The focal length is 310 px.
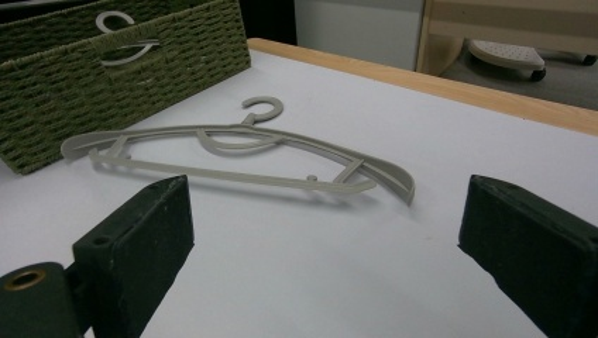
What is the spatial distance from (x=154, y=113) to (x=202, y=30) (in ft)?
0.483

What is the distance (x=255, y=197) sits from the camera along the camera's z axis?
1.002 feet

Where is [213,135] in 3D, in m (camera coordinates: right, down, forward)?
(-0.110, -0.043, 0.399)

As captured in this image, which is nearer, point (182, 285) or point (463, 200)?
point (182, 285)

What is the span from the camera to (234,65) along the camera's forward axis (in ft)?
1.738

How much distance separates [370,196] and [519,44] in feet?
4.287

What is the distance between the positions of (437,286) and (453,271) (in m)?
0.019

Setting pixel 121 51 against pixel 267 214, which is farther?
pixel 121 51

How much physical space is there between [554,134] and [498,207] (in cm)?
34.1

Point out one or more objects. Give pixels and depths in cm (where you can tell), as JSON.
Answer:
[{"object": "basket", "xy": [106, 78], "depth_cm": 39.7}, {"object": "flat hanger", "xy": [241, 157]}]

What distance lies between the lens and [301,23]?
5.504ft

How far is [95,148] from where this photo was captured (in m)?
0.397

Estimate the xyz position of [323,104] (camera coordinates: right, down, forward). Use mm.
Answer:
(35, -89, 428)

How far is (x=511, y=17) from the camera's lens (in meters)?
1.162

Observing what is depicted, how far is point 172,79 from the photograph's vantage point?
1.514 feet

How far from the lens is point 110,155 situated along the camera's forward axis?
37.6 centimetres

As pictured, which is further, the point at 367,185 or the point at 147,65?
the point at 147,65

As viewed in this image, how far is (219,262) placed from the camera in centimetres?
25.4
